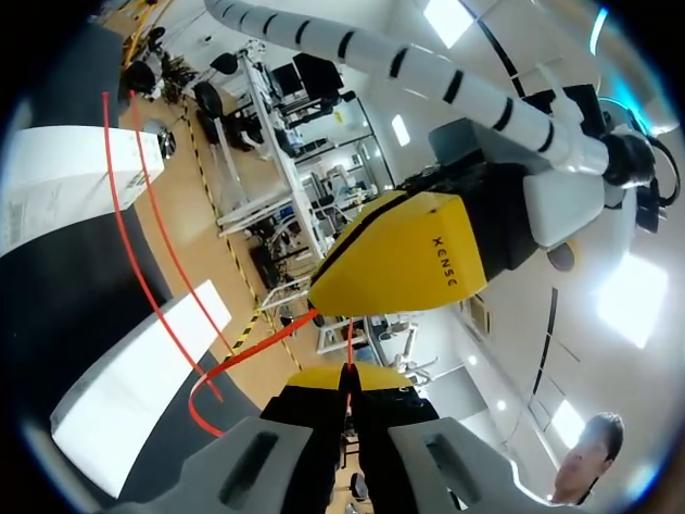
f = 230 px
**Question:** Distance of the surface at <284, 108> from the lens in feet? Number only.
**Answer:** 8.0

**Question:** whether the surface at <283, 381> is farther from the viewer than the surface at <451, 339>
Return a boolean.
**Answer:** false

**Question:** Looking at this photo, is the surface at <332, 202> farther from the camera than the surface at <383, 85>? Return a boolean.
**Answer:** false

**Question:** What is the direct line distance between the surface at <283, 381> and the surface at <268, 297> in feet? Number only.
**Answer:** 2.6

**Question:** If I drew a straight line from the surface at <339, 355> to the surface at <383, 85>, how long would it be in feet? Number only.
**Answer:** 17.0

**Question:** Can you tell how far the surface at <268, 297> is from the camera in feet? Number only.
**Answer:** 6.8

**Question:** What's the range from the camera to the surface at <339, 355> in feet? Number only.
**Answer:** 12.1

